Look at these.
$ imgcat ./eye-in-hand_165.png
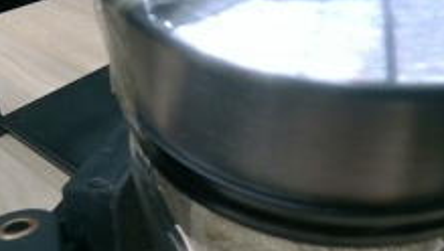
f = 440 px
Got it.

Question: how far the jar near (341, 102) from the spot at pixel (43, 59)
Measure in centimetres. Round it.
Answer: 49

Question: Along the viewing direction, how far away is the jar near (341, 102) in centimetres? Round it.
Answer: 4

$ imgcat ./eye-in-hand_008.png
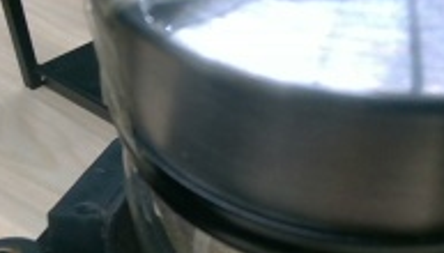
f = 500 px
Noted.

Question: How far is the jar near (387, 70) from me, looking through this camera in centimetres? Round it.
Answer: 4

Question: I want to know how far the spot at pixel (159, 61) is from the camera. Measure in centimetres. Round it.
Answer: 5

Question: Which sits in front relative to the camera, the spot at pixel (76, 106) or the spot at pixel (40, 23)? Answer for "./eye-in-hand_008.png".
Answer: spot at pixel (76, 106)

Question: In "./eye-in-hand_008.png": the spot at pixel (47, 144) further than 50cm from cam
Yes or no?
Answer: no

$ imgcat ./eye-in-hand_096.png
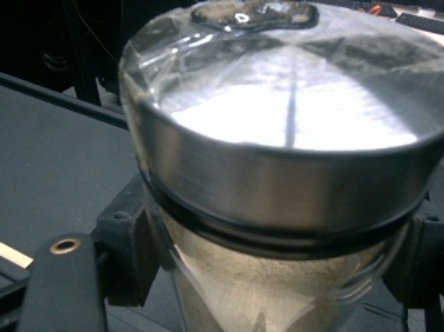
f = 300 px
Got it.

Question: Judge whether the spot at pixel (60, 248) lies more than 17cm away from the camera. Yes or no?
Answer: no

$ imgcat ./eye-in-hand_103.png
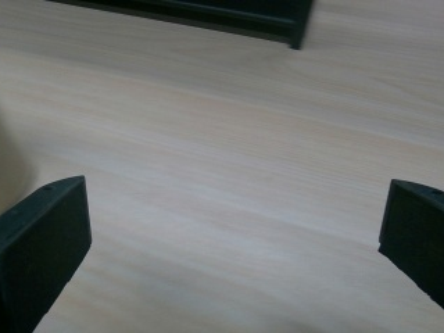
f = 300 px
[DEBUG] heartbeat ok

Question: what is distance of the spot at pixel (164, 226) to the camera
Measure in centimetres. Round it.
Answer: 13

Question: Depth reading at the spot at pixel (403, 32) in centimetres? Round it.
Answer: 29

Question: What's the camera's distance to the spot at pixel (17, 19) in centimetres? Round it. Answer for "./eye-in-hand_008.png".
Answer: 36

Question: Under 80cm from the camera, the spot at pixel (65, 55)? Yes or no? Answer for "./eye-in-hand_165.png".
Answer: yes

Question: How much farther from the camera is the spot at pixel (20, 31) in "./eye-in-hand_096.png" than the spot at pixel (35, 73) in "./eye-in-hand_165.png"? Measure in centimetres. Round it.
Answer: 84

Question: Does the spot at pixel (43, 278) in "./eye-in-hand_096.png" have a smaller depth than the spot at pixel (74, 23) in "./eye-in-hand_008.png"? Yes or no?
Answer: yes

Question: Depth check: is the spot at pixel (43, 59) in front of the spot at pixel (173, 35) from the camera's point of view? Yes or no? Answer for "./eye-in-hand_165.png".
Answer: no

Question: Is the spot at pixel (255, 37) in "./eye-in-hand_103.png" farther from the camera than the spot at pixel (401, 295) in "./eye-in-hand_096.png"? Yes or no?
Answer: yes

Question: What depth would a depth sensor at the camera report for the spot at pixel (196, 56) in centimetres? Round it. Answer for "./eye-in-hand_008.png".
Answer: 5

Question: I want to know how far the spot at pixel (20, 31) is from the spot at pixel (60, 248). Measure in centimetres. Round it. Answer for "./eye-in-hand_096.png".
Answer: 159

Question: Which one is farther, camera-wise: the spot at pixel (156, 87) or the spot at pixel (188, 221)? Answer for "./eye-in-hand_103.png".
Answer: spot at pixel (156, 87)

